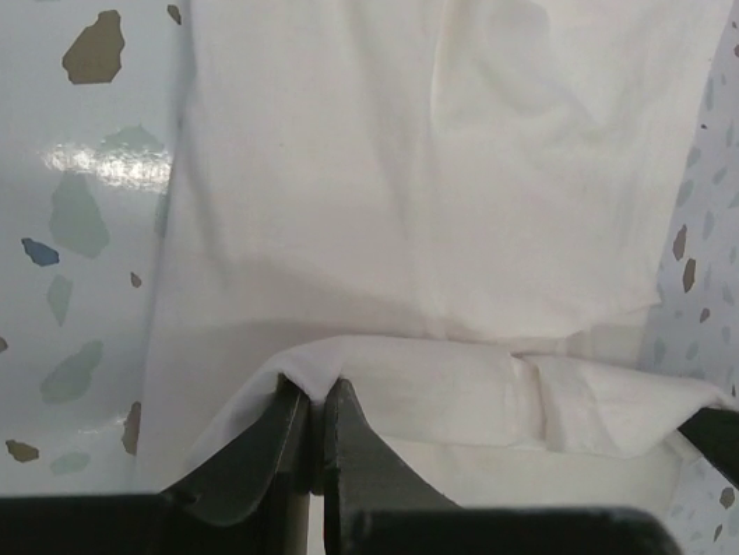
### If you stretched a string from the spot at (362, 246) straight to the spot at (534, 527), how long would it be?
around 186 mm

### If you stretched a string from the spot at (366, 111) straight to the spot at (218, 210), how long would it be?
around 69 mm

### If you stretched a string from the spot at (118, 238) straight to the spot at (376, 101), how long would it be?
around 108 mm

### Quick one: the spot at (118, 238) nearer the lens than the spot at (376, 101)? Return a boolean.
true

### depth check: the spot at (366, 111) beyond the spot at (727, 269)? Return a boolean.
false

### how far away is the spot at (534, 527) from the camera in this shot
around 33 mm

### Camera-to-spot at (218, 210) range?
around 187 mm

